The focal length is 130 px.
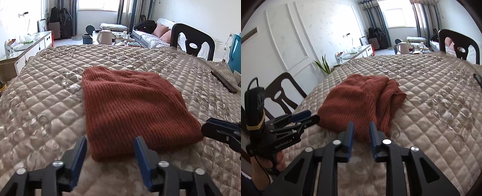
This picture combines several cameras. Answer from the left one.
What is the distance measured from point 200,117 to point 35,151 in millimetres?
309

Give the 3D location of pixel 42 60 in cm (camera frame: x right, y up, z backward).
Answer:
(-24.3, 12.2, -34.0)

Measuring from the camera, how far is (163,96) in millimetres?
191

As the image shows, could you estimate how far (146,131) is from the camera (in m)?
0.14

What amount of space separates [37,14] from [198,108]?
130.03 inches

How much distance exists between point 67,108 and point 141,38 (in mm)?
2677

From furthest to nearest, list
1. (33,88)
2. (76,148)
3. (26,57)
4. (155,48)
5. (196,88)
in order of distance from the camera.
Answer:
(26,57), (155,48), (196,88), (33,88), (76,148)

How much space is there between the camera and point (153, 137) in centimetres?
14.1

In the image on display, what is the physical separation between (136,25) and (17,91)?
344.5cm

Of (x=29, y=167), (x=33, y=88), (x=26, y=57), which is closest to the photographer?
(x=29, y=167)

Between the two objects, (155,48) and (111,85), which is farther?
(155,48)

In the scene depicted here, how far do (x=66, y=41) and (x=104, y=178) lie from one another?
11.394 feet

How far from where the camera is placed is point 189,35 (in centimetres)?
59.4

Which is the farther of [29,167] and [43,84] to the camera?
[43,84]

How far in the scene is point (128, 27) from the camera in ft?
11.87

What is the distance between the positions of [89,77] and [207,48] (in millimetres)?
885

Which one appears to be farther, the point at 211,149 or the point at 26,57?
the point at 26,57

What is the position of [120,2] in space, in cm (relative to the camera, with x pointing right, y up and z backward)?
(5.9, 295.5, -315.4)

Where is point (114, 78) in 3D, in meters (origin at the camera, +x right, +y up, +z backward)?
(-0.012, 0.036, -0.238)

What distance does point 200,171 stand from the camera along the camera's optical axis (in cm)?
6.4

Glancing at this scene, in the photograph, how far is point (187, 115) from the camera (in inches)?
6.69

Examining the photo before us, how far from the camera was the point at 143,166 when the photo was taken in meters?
0.08

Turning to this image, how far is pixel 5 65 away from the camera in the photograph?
1.00 m
